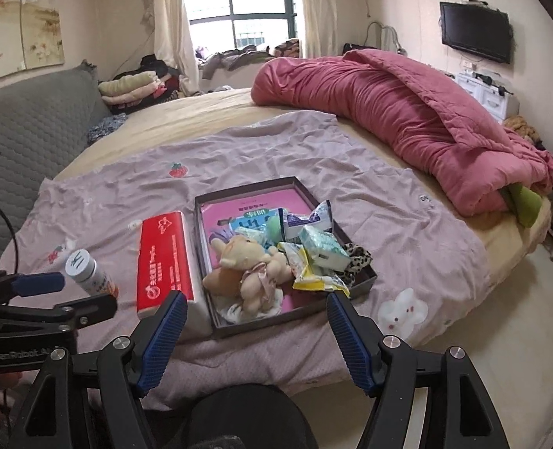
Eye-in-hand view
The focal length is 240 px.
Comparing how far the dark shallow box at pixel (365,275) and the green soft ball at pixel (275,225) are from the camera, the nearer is the dark shallow box.
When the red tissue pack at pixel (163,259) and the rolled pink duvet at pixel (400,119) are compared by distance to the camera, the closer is the red tissue pack.
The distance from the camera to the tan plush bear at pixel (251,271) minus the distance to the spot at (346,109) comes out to -62 cm.
